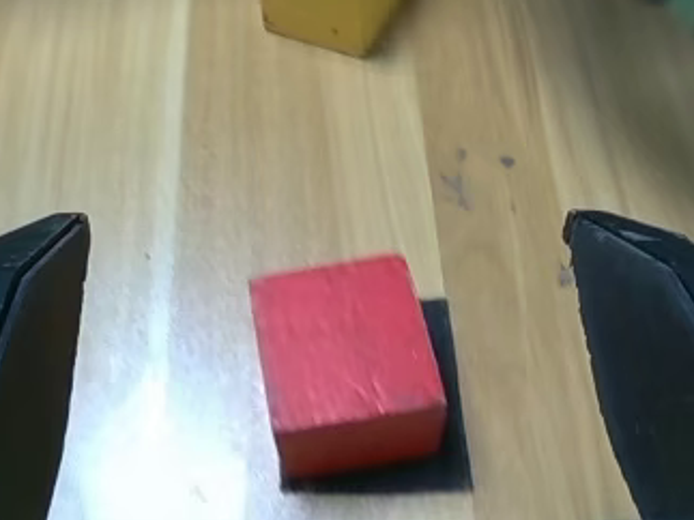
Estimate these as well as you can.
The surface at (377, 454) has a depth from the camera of 20.8 centimeters.
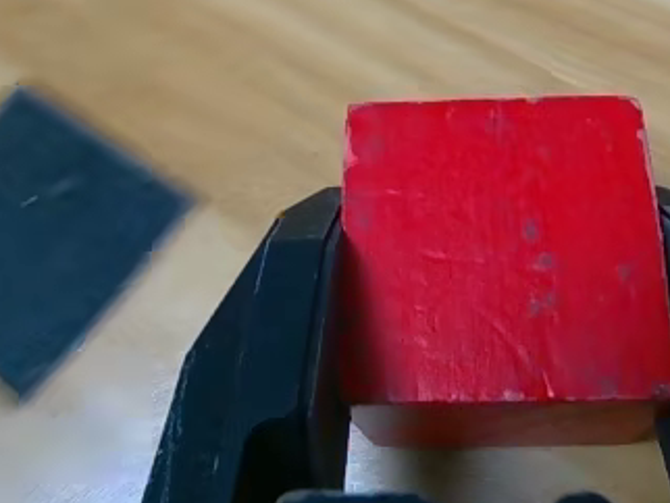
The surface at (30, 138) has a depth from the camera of 17.0 centimeters.
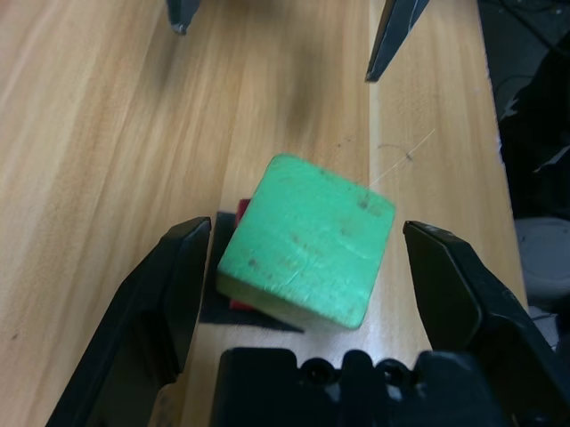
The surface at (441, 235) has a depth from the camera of 10.2 centimeters.
